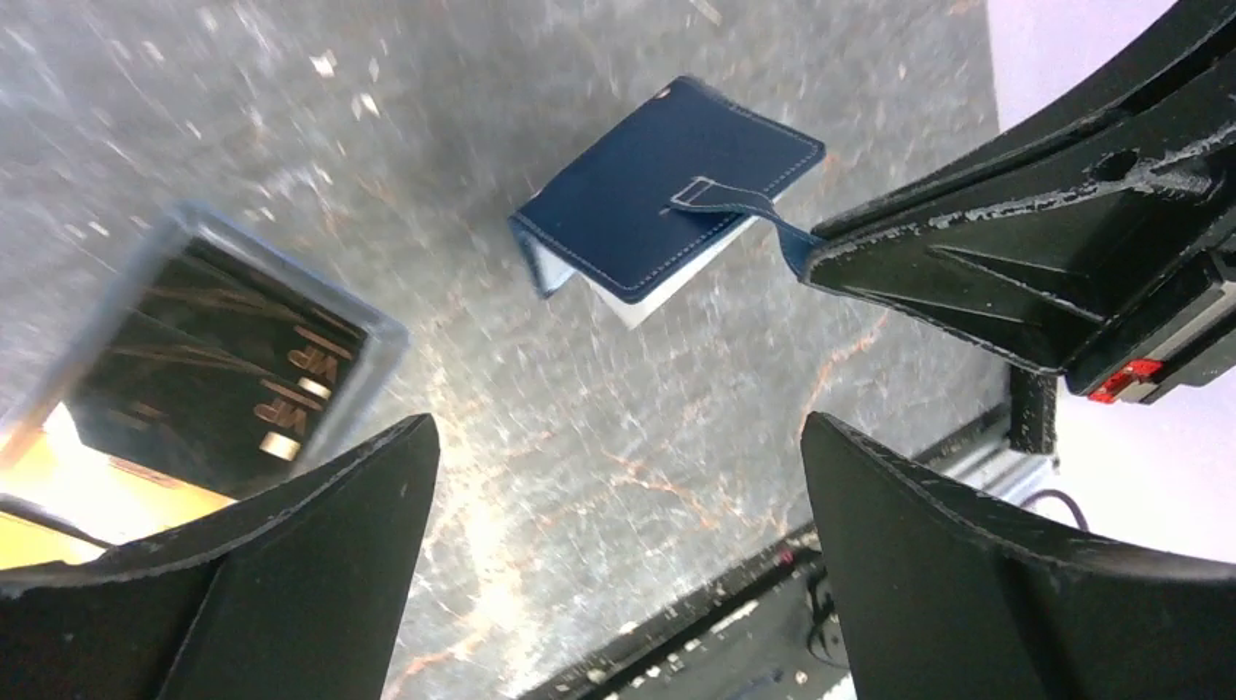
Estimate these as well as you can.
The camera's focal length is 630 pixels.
- What's the depth to the black VIP card seen at x=178, y=407?
A: 91.3 centimeters B: 13.5 centimeters C: 25.5 centimeters D: 48.3 centimeters
- C: 25.5 centimeters
- how wide the black VIP card seen at x=178, y=407 is?
A: 10.8 centimeters B: 5.4 centimeters
- B: 5.4 centimeters
